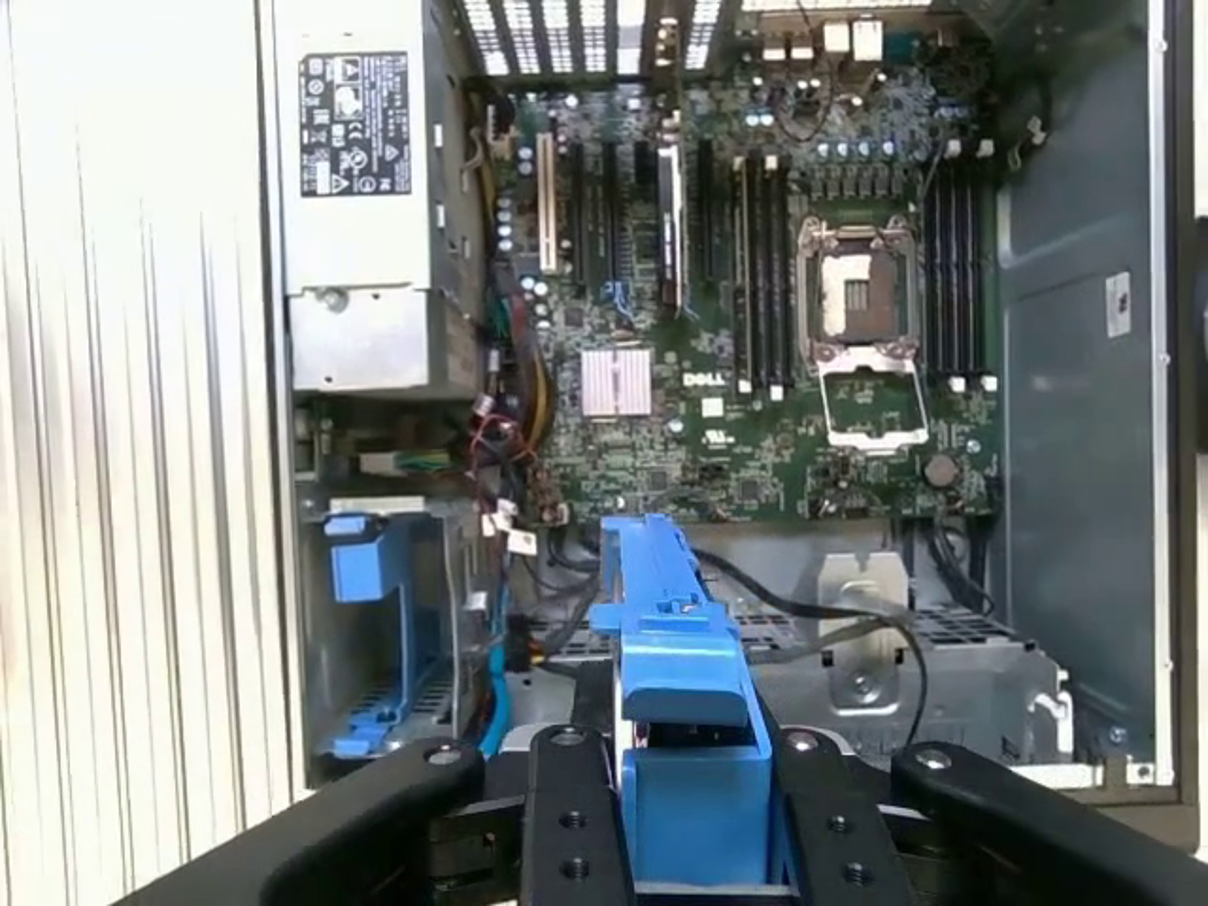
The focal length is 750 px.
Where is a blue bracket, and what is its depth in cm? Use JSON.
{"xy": [693, 793], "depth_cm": 10.8}
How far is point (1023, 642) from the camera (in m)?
0.425
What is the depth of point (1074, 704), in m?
0.417
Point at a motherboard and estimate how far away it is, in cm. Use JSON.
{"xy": [744, 255], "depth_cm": 49.0}
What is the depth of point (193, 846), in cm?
53.2
